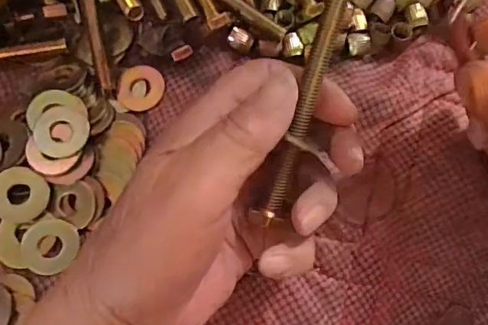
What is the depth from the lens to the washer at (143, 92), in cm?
24.4
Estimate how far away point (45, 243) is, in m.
0.217
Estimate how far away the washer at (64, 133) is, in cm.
22.4
